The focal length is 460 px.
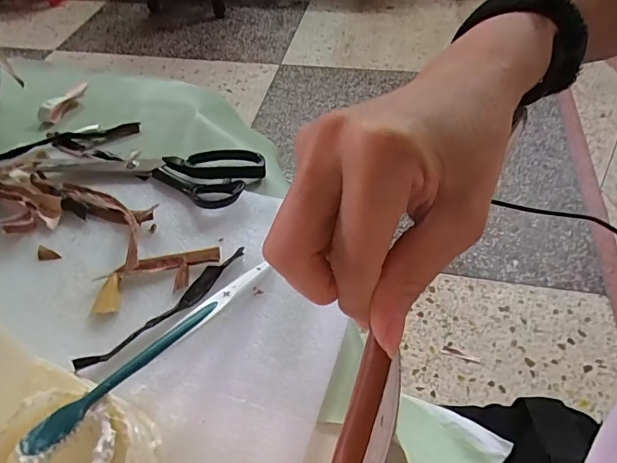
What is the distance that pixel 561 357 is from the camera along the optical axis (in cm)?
103.2

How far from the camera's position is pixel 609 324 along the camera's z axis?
3.530 ft

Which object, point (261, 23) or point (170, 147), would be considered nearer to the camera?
point (170, 147)

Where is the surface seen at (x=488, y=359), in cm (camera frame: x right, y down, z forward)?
(41.0, 29.1, 104.9)

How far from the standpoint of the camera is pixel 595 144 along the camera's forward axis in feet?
4.91

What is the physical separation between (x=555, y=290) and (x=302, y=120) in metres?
1.00

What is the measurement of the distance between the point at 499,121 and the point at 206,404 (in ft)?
0.75

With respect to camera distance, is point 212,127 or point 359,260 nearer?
point 359,260

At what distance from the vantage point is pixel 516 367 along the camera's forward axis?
1.02 meters

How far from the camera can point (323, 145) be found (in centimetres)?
15.8

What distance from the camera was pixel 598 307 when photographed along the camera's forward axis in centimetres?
111.1

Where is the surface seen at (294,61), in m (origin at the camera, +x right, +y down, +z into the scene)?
(-0.059, -0.721, 1.954)

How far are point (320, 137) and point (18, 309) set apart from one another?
0.942 ft

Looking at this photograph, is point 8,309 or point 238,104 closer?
point 8,309

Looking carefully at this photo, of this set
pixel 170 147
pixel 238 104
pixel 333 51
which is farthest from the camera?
pixel 333 51

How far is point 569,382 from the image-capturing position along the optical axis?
39.22 inches

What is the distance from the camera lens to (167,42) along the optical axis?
6.857 ft

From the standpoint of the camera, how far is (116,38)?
6.977 ft

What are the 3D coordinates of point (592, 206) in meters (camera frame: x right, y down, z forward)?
(0.827, -0.074, 1.341)

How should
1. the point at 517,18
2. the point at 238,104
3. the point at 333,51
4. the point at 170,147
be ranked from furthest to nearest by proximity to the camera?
the point at 333,51 > the point at 238,104 > the point at 170,147 > the point at 517,18

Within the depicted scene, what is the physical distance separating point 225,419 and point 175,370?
0.158ft

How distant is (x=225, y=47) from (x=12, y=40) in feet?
3.67

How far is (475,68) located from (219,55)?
199.4 cm
